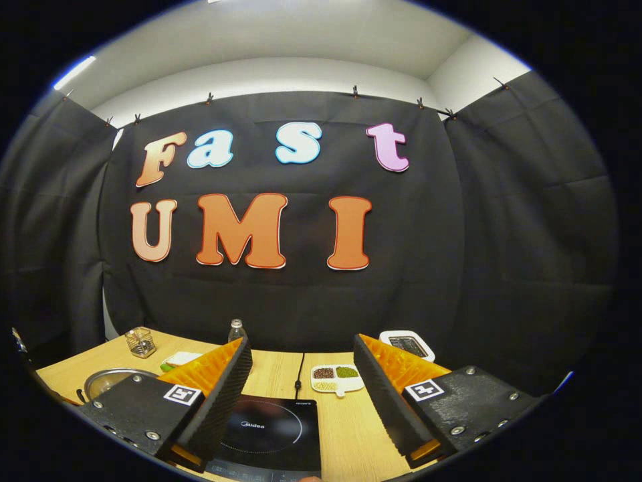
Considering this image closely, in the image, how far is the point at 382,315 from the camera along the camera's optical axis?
2.506ft

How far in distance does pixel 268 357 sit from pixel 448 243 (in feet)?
2.806

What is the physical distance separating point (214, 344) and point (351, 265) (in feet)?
2.182

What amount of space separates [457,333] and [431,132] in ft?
3.322

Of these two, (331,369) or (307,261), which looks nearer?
(331,369)

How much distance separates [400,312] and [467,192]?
0.650 metres

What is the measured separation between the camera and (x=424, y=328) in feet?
2.519

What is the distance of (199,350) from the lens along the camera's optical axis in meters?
0.676

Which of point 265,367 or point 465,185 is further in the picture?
point 465,185

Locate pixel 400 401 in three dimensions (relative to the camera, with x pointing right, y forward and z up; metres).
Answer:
(0.034, 0.059, -0.068)

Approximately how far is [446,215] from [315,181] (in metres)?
0.542

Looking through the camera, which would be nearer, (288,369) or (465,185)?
(288,369)

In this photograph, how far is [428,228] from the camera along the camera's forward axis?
31.02 inches

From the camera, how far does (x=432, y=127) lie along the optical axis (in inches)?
32.49

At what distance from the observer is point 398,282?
77.2 cm

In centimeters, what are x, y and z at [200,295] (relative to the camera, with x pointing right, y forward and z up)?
(-46.5, 74.3, -23.5)

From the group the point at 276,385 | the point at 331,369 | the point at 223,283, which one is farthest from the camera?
the point at 223,283

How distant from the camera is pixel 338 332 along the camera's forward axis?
75.5 centimetres

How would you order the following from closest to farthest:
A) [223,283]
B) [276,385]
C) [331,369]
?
[276,385]
[331,369]
[223,283]

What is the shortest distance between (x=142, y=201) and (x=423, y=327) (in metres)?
1.376

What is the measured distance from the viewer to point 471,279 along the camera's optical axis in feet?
2.456

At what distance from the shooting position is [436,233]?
0.788 m

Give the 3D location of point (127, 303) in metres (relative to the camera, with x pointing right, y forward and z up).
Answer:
(-0.926, 0.709, -0.320)
